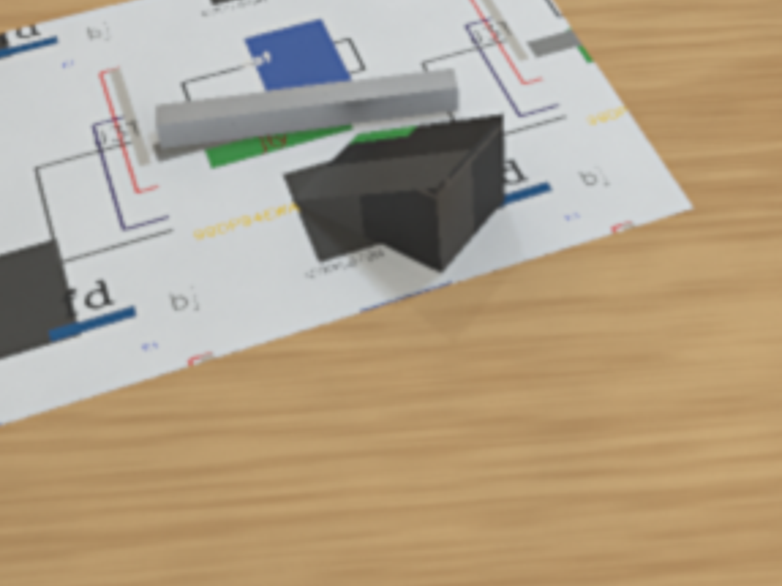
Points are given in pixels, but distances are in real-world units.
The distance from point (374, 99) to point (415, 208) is 82 mm.
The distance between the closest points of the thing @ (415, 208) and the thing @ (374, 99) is 6 mm.
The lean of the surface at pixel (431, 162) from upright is 57°.
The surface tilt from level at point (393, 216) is 90°.
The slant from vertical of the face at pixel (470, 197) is 0°.
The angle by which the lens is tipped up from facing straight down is 40°.
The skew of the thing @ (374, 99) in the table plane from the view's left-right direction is 7°.
